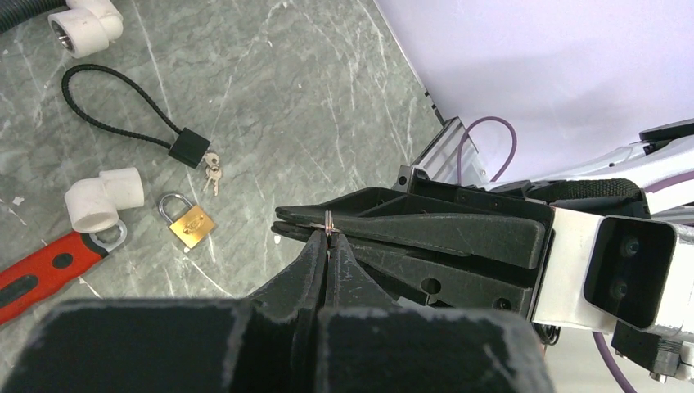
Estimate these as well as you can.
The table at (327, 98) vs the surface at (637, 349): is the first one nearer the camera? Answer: No.
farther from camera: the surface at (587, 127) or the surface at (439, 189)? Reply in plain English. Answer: Ranking the surface at (587, 127) and the surface at (439, 189) by depth, the farther comes out as the surface at (587, 127).
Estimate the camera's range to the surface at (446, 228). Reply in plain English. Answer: The surface at (446, 228) has a depth from the camera of 16.6 cm.
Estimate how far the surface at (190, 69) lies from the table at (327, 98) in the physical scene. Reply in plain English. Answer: The vector from the table at (327, 98) to the surface at (190, 69) has a length of 19.6 cm.
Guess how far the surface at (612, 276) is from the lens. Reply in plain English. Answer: In camera coordinates, the surface at (612, 276) has a depth of 14.3 cm.
